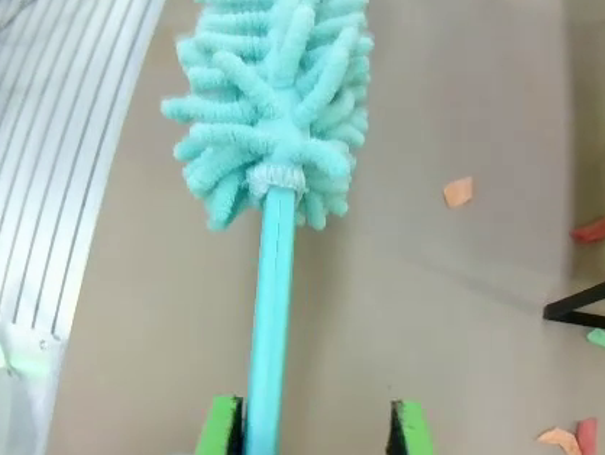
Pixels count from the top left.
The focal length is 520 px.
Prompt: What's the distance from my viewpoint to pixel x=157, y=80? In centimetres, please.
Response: 47.9

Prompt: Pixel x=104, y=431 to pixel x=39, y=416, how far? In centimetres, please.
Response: 19.9

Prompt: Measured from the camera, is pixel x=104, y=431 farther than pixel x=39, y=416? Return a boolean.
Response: false

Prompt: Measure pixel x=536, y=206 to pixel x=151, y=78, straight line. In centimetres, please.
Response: 37.2

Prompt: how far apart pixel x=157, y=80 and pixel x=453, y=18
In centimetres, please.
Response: 29.4

